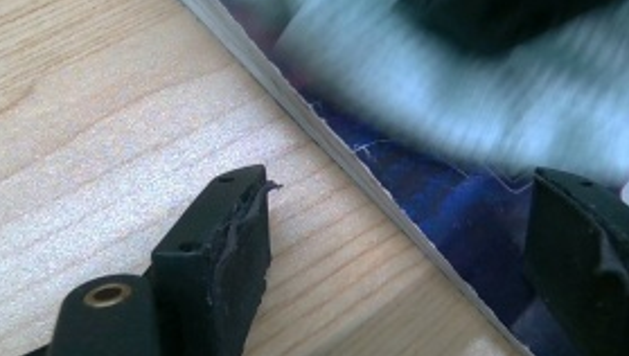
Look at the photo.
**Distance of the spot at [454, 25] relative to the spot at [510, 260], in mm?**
51 mm

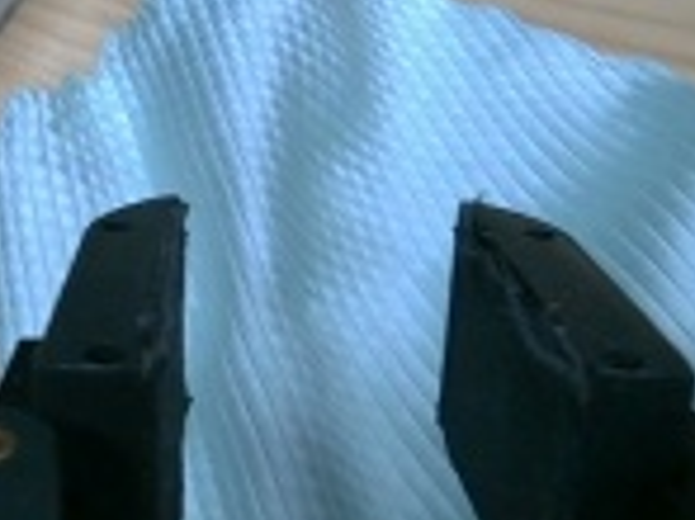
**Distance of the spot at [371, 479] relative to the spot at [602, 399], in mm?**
69 mm

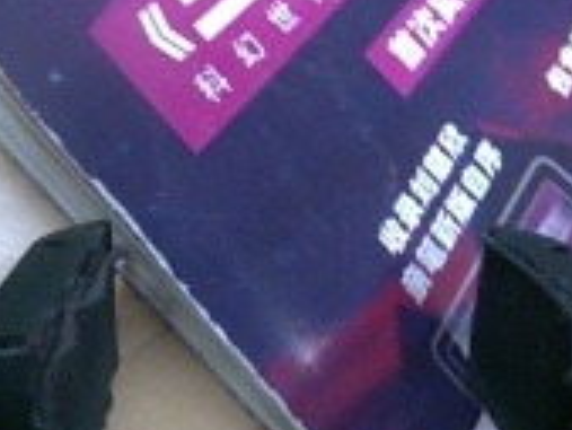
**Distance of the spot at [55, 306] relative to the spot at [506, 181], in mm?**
68 mm

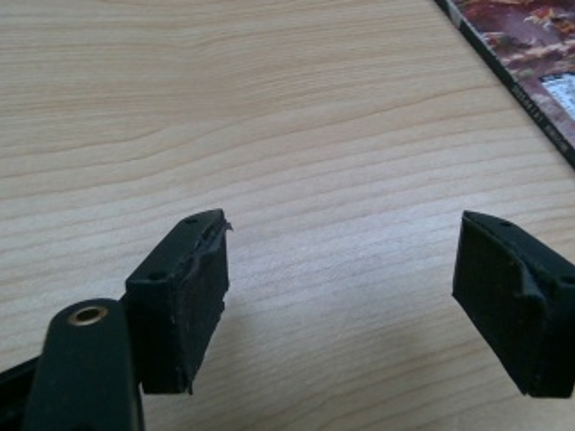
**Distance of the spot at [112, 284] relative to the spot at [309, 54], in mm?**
129 mm

